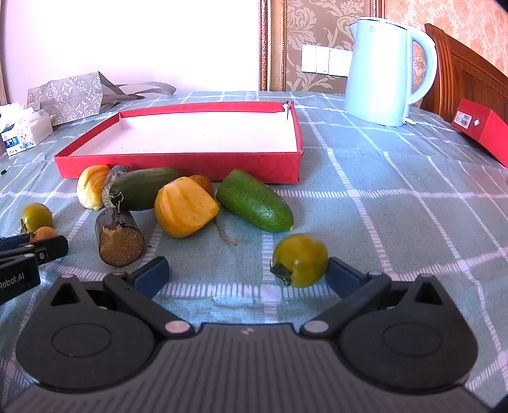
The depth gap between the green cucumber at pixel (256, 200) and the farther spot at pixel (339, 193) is 5 cm.
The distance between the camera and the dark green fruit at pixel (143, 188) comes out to 17 cm.
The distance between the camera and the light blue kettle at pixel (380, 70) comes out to 37 cm.
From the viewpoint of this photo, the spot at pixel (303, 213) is 20 cm away.
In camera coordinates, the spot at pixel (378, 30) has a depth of 33 cm.
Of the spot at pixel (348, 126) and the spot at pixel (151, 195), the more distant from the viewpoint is the spot at pixel (348, 126).
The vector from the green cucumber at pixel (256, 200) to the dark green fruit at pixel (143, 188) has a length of 9 cm.
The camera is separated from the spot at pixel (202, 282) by 15 cm.
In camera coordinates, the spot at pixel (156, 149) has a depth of 31 cm.
